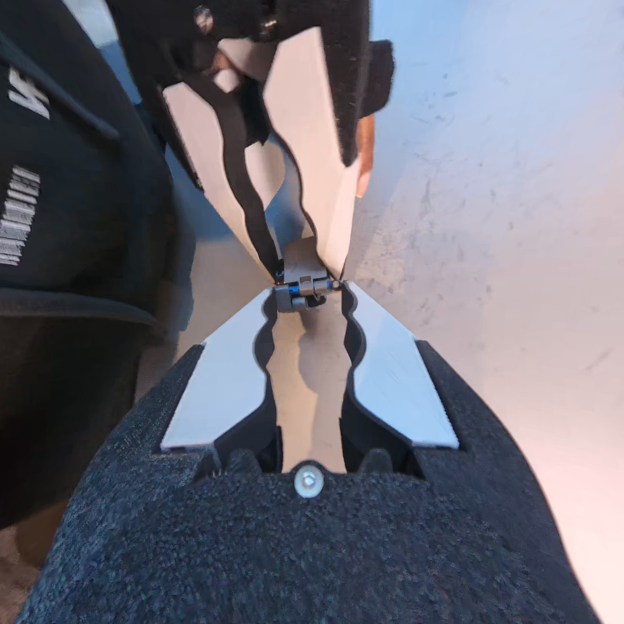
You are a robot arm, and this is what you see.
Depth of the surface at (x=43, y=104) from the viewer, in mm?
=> The depth is 136 millimetres.
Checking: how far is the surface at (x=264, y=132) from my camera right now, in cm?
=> The surface at (x=264, y=132) sits about 14.2 centimetres away.
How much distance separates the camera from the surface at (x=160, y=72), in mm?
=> About 104 millimetres from the camera.
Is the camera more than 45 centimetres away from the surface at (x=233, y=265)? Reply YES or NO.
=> NO
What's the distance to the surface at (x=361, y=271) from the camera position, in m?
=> Roughly 0.180 metres from the viewpoint.
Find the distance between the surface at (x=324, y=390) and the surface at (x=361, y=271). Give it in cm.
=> ~8.5 centimetres
